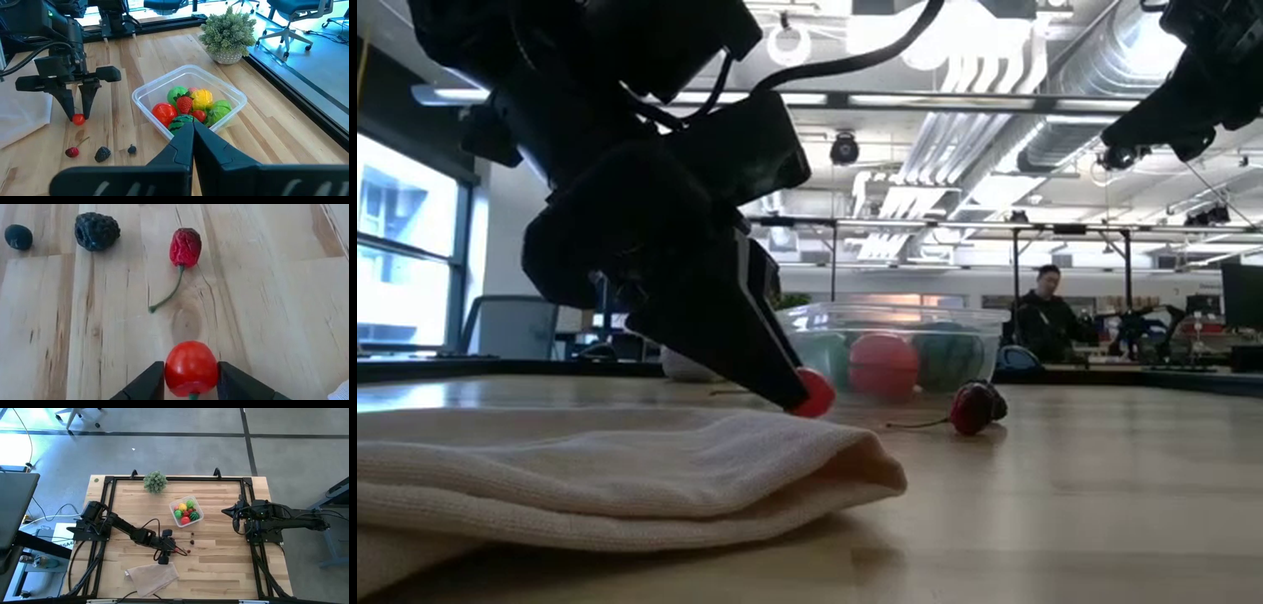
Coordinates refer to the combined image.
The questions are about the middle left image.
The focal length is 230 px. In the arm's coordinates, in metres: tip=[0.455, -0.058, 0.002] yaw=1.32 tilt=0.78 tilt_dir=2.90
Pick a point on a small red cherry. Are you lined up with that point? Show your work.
Small red cherry: pixel (191, 367)
Going straight down, the gripper lands at: (194, 373)
Gap right in the picture ≈ -0.002 m
Gap up in the picture ≈ -0.001 m
Picture right, in the arm's axes = (cos(yaw), sin(yaw)) = (cos(1.32), sin(1.32)) = (0.248, 0.969)
Picture up, in the arm's axes = (-sin(yaw), cos(yaw)) = (-0.969, 0.248)
Move = gap right · picture right + gap up · picture up = -0.002 · (0.248, 0.969) + (-0.001) · (-0.969, 0.248) = (0.000, -0.002) m
Target = tip + move = (0.455, -0.058) + (0.000, -0.002) = (0.455, -0.060) m
Length of the move = √(0.000² + (-0.002)²) = 0.002 m
Lined up (within 0.02 m)? 0.002 < 0.02, so yes
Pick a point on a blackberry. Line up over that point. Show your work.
Blackberry: pixel (97, 230)
Going straight down, the gripper lands at: (194, 373)
Gap right in the picture ≈ -0.055 m
Gap up in the picture ≈ 0.085 m
Picture right, in the arm's axes = (cos(yaw), sin(yaw)) = (cos(1.32), sin(1.32)) = (0.248, 0.969)
Picture up, in the arm's axes = (-sin(yaw), cos(yaw)) = (-0.969, 0.248)
Move = gap right · picture right + gap up · picture up = -0.055 · (0.248, 0.969) + 0.085 · (-0.969, 0.248) = (-0.096, -0.032) m
Target = tip + move = (0.455, -0.058) + (-0.096, -0.032) = (0.359, -0.090) m
Length of the move = √((-0.096)² + (-0.032)²) = 0.101 m
Already lined up (within 0.02 m)? 0.101 ≥ 0.02, so no
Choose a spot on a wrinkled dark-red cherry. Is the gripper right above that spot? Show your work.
Wrinkled dark-red cherry: pixel (186, 245)
Going straight down, the gripper lands at: (194, 373)
Gap right in the picture ≈ -0.002 m
Gap up in the picture ≈ 0.073 m
Picture right, in the arm's axes = (cos(yaw), sin(yaw)) = (cos(1.32), sin(1.32)) = (0.248, 0.969)
Picture up, in the arm's axes = (-sin(yaw), cos(yaw)) = (-0.969, 0.248)
Move = gap right · picture right + gap up · picture up = -0.002 · (0.248, 0.969) + 0.073 · (-0.969, 0.248) = (-0.071, 0.016) m
Target = tip + move = (0.455, -0.058) + (-0.071, 0.016) = (0.384, -0.042) m
Length of the move = √((-0.071)² + 0.016²) = 0.073 m
Lined up (within 0.02 m)? 0.073 ≥ 0.02, so no
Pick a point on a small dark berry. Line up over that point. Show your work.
Small dark berry: pixel (18, 237)
Going straight down, the gripper lands at: (194, 373)
Gap right in the picture ≈ -0.107 m
Gap up in the picture ≈ 0.088 m
Picture right, in the arm's axes = (cos(yaw), sin(yaw)) = (cos(1.32), sin(1.32)) = (0.248, 0.969)
Picture up, in the arm's axes = (-sin(yaw), cos(yaw)) = (-0.969, 0.248)
Move = gap right · picture right + gap up · picture up = -0.107 · (0.248, 0.969) + 0.088 · (-0.969, 0.248) = (-0.112, -0.082) m
Target = tip + move = (0.455, -0.058) + (-0.112, -0.082) = (0.343, -0.140) m
Length of the move = √((-0.112)² + (-0.082)²) = 0.139 m
Already lined up (within 0.02 m)? 0.139 ≥ 0.02, so no
